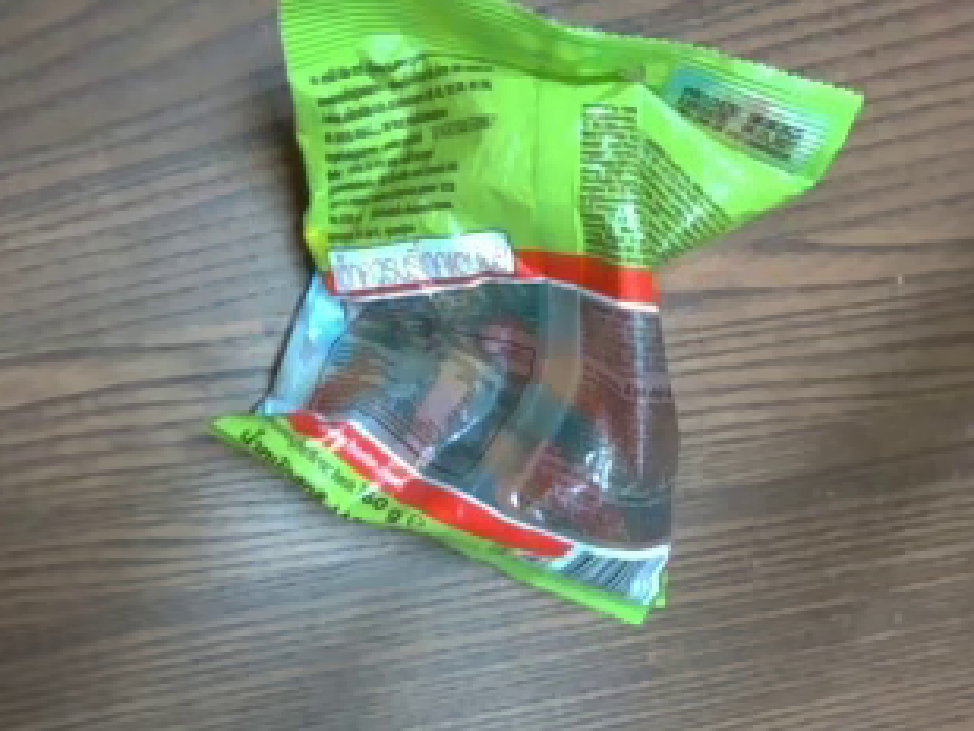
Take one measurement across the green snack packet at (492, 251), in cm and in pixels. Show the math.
Real size ≈ 12.8 cm
Edge pixels: (390, 525), (575, 29)
Apparent size = sqrt((575 - 390)^2 + (525 - 29)^2) = 529 px
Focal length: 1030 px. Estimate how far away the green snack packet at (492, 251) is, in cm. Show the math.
Depth = focal length * real size / apparent size = 1030 * 12.8 / 529 = 24.9 cm
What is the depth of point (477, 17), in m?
0.24
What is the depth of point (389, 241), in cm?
27.2
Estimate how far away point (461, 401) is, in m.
0.28
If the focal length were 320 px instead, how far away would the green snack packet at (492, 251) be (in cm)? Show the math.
Depth = focal length * real size / apparent size = 320 * 12.8 / 529 = 7.7 cm
